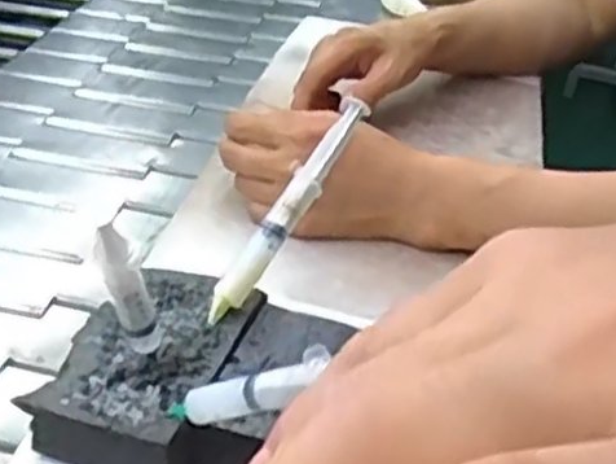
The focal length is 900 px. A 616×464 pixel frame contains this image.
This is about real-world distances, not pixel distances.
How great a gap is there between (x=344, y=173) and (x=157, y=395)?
21.1 cm

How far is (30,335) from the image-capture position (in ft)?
1.957

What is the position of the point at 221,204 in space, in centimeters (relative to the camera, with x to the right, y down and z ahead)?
(-6.1, -2.0, 63.9)

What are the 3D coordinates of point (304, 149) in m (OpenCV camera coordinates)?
(-0.002, -0.053, 0.576)

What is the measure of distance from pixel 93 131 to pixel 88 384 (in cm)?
44.6

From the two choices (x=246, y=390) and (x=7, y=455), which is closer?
(x=246, y=390)

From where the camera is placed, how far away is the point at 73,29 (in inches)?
41.28

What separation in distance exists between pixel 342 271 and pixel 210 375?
16.4cm

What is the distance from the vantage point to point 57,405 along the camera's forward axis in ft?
1.392

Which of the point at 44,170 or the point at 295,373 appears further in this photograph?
the point at 44,170

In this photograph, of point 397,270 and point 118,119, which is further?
point 118,119

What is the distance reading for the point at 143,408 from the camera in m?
0.437

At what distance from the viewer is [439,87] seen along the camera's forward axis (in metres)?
0.819

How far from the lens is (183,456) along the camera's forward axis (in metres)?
0.417

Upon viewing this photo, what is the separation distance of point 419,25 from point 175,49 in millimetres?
358

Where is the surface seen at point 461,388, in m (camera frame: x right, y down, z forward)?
(0.022, 0.023, 0.133)

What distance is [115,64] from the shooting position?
97.0cm

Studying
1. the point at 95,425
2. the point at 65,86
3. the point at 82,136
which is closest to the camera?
the point at 95,425

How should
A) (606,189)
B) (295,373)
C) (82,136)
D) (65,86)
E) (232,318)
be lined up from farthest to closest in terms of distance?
1. (65,86)
2. (82,136)
3. (606,189)
4. (232,318)
5. (295,373)

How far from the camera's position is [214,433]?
1.373 feet

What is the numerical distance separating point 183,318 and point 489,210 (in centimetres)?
21.4

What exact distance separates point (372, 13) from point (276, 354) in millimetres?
632

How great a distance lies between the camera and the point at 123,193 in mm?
748
